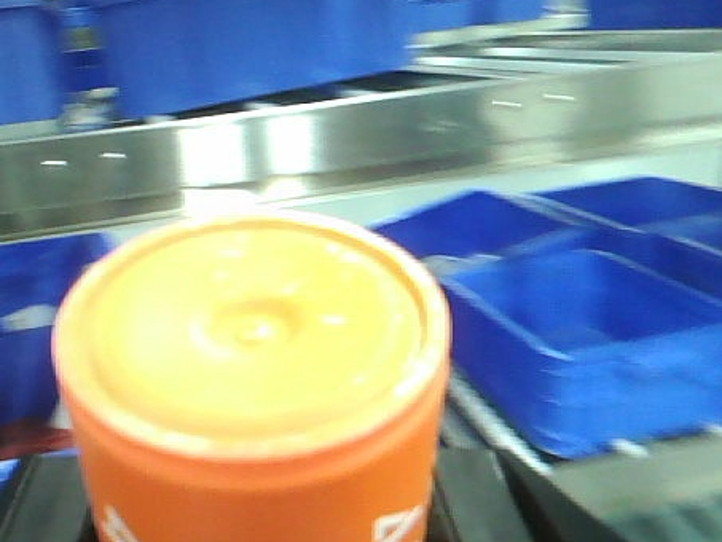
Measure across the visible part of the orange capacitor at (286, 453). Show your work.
Actual size: about 3.9 cm
Endpoints: (80, 453), (435, 453)
Size in the image = 435 - 80 = 355 px
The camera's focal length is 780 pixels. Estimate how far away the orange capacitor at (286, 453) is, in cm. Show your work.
Distance from the camera = focal length * actual size / size in the image = 780 * 3.9 / 355 = 8.6 cm
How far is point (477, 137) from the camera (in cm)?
90.0
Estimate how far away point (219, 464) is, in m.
0.074
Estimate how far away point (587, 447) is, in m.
1.152
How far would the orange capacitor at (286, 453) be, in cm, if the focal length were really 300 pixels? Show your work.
Distance from the camera = focal length * actual size / size in the image = 300 * 3.9 / 355 = 3.3 cm
